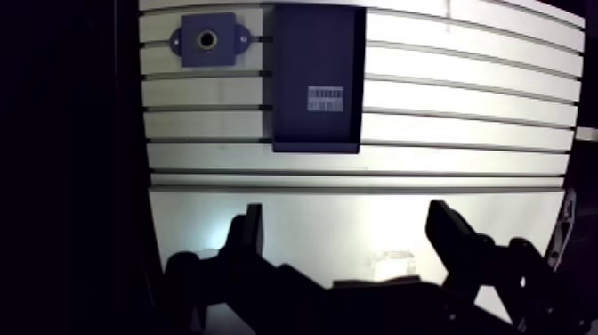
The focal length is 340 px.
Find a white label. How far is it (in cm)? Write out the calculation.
Pixel: (326, 97)
Edge pixels: (307, 98), (343, 98)
Size in pixels = 343 - 307 = 36 px
Physical size ≈ 5.2 cm
Depth = focal length × physical size / size in pixels = 340 × 5.2 / 36 = 49.1 cm
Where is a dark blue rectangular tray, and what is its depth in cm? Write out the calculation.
Pixel: (318, 54)
Edge pixels: (271, 77), (363, 79)
Size in pixels = √((363 - 271)² + (79 - 77)²) = 92 px
Physical size ≈ 12.9 cm
Depth = focal length × physical size / size in pixels = 340 × 12.9 / 92 = 47.7 cm
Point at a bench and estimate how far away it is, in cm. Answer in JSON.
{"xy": [463, 97], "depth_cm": 48.5}
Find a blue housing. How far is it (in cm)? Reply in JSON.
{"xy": [207, 39], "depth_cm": 43.9}
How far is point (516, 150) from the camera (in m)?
0.517
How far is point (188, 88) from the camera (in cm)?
48.2
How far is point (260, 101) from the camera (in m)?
0.489
